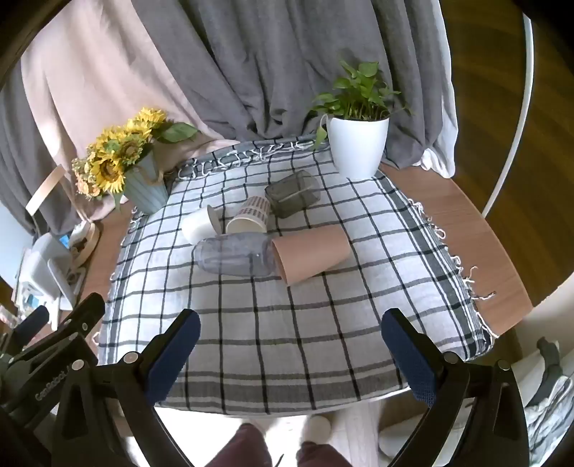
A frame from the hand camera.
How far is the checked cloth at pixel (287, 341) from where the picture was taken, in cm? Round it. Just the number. 29
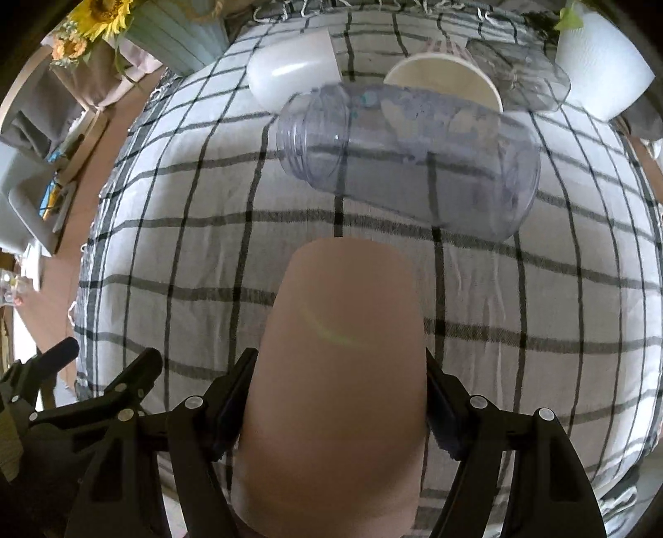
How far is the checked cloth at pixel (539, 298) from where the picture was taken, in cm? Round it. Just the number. 12
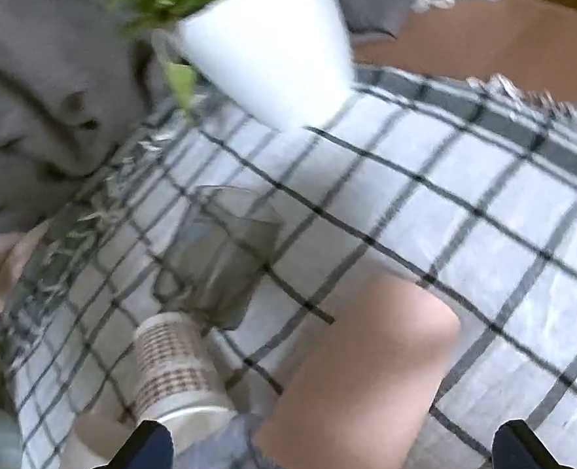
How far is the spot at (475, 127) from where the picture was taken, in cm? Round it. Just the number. 28
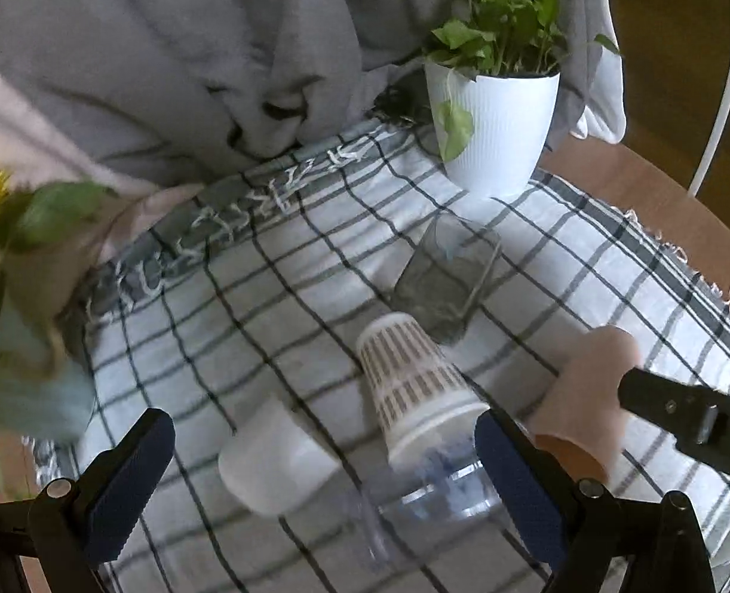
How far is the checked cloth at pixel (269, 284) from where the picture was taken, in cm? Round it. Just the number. 36
